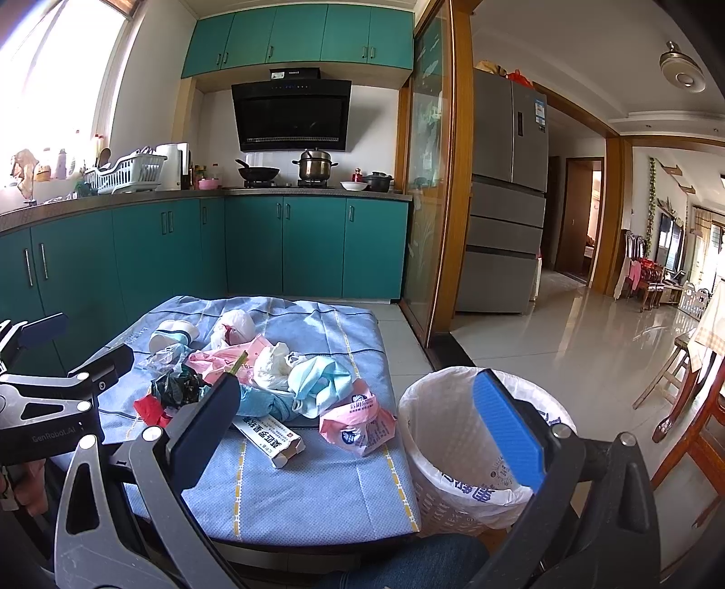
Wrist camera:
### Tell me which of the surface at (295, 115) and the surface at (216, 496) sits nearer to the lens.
It's the surface at (216, 496).

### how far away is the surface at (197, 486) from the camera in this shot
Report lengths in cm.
Around 18.9 centimetres.

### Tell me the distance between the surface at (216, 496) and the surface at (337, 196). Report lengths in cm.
It comes to 176.7 centimetres.

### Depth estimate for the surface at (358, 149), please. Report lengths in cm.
Roughly 211.1 centimetres from the viewpoint.

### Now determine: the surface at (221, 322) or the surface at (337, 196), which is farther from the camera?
The surface at (337, 196), by depth.

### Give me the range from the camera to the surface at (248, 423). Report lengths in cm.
Maybe 26.3 centimetres.

